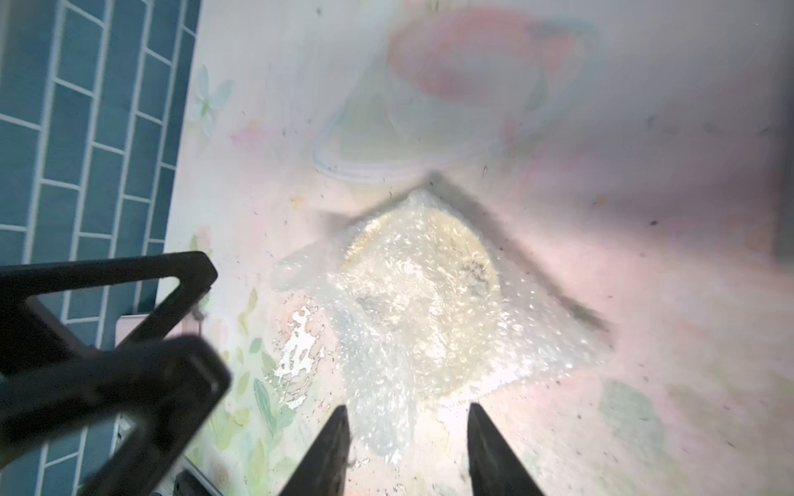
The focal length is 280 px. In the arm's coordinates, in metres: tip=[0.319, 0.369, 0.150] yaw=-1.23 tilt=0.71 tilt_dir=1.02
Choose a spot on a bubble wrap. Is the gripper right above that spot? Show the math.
Bubble wrap: at (448, 324)
Where the gripper would land: (488, 335)
Error right in the picture ≈ -0.032 m
Error up in the picture ≈ 0.005 m
Picture right, in the arm's axes = (cos(yaw), sin(yaw)) = (cos(-1.23), sin(-1.23)) = (0.334, -0.942)
Picture up, in the arm's axes = (-sin(yaw), cos(yaw)) = (0.942, 0.334)
Move = error right · picture right + error up · picture up = -0.032 · (0.334, -0.942) + 0.005 · (0.942, 0.334) = (-0.006, 0.032) m
Target = tip + move = (0.319, 0.369) + (-0.006, 0.032) = (0.313, 0.401) m
Length of the move = √((-0.006)² + 0.032²) = 0.033 m
Lined up (within 0.02 m)? 0.033 ≥ 0.02, so no
